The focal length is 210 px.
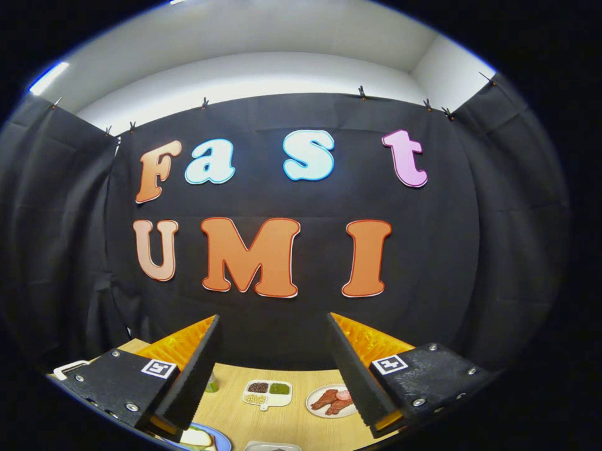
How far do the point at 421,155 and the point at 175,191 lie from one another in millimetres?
1061

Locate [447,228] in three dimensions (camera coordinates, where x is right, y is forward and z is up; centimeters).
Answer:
(58.1, 66.0, -0.7)

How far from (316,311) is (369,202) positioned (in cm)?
47.8

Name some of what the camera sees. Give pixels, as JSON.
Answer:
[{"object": "wooden table", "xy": [233, 414]}, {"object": "square black-and-white marker", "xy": [158, 368]}, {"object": "blue-rimmed plate", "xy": [217, 438]}, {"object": "round white plate", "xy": [315, 403]}, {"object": "small white divided dish", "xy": [268, 393]}]

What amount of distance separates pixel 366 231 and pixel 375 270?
0.524ft

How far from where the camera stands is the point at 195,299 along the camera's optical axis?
72.1cm

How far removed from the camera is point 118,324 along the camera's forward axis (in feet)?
2.28

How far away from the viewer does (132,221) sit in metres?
0.80

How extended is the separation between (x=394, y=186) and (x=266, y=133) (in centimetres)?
55.2

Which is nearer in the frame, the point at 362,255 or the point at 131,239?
the point at 362,255

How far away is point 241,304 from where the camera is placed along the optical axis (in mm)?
693

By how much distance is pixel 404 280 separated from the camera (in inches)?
26.03

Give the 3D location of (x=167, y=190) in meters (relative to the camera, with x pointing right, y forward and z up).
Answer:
(-0.597, 0.782, 0.194)

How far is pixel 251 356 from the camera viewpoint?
668 mm

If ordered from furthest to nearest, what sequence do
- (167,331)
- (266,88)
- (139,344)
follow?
(266,88)
(167,331)
(139,344)

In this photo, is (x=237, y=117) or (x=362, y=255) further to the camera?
(x=237, y=117)

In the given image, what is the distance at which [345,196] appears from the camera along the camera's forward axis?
0.70 m

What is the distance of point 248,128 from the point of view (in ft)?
2.53
